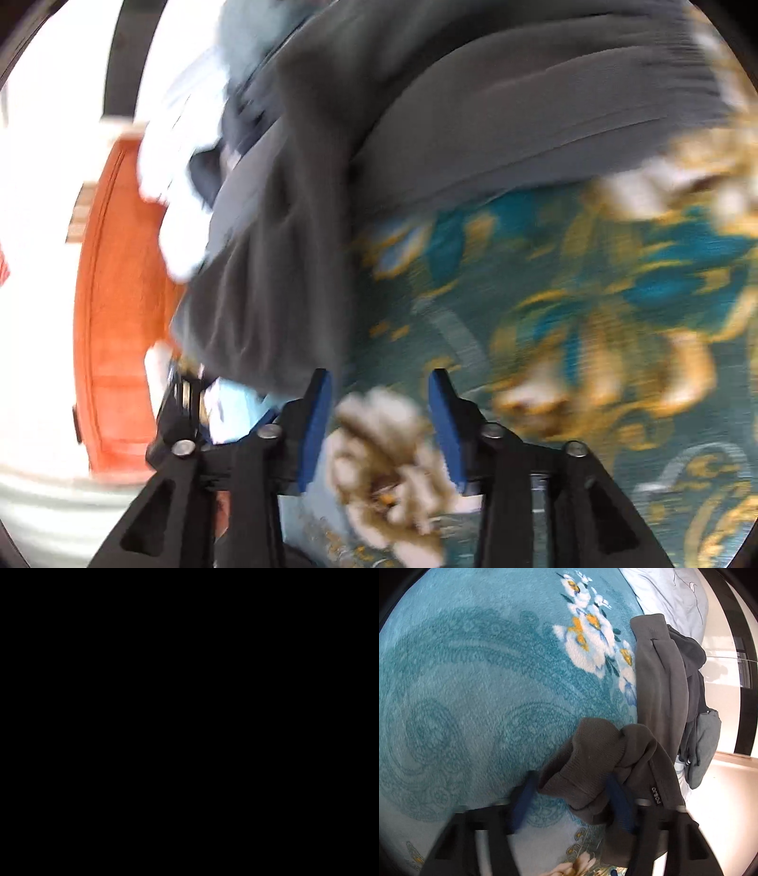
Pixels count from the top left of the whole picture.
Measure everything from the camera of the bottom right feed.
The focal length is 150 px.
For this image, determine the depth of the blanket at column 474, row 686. 79 mm
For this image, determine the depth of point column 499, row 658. 86 mm
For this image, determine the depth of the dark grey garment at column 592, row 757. 113 mm
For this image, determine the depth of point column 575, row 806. 120 mm
